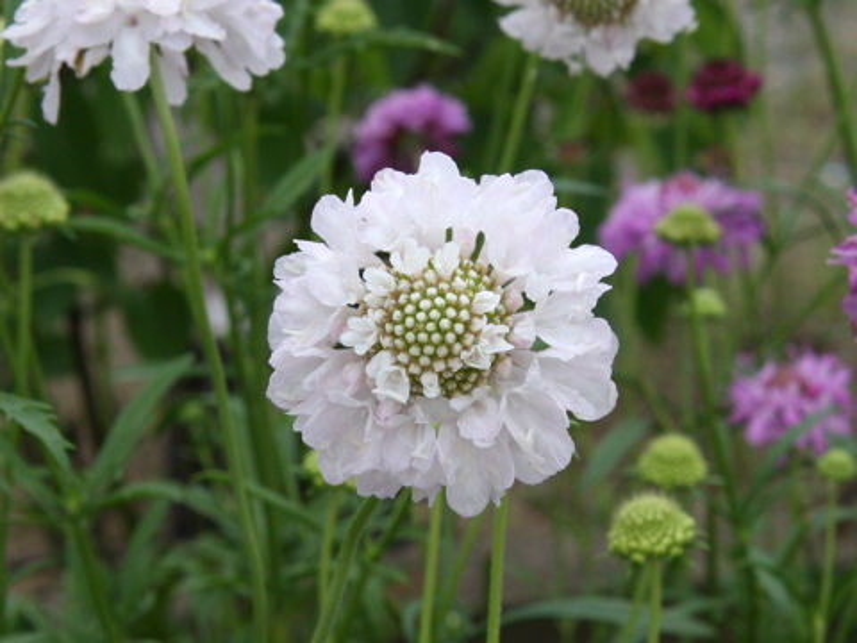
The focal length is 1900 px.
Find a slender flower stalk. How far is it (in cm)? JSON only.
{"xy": [327, 545], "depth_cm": 38.8}
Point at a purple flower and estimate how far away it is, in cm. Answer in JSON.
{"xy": [661, 204], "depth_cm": 53.4}
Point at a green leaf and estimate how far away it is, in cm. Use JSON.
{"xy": [133, 425], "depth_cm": 43.0}
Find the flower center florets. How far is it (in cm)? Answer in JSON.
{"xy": [432, 327], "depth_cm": 30.8}
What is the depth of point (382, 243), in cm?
31.0
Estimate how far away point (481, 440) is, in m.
0.30
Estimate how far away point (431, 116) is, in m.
0.57
